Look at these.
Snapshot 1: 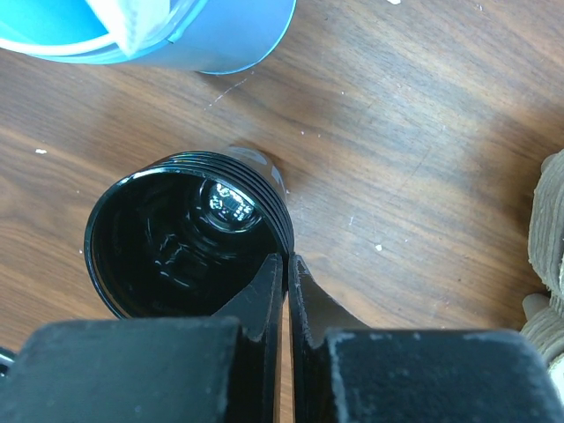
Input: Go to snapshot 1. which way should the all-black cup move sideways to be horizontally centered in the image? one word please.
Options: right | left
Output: right
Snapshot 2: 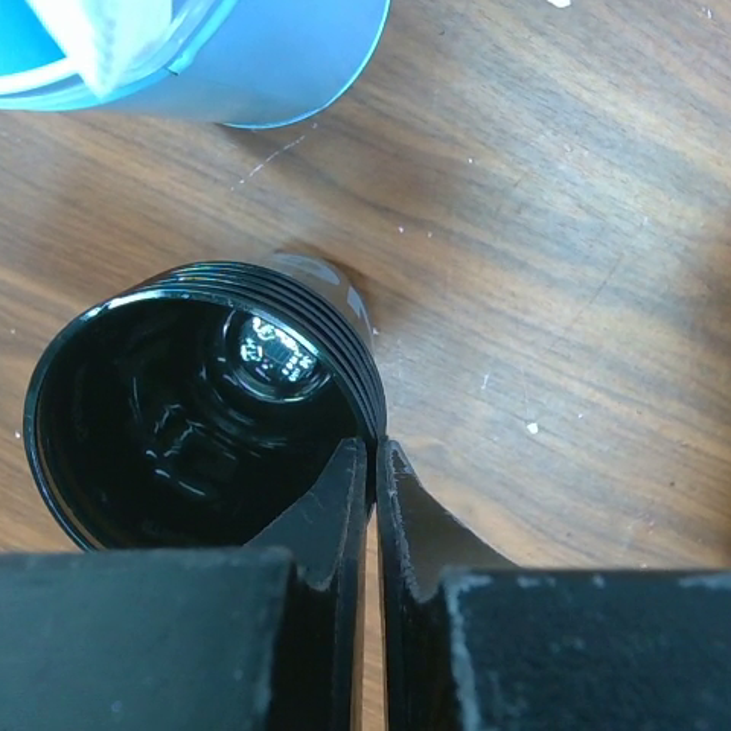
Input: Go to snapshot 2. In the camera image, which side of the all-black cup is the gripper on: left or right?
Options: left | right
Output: right
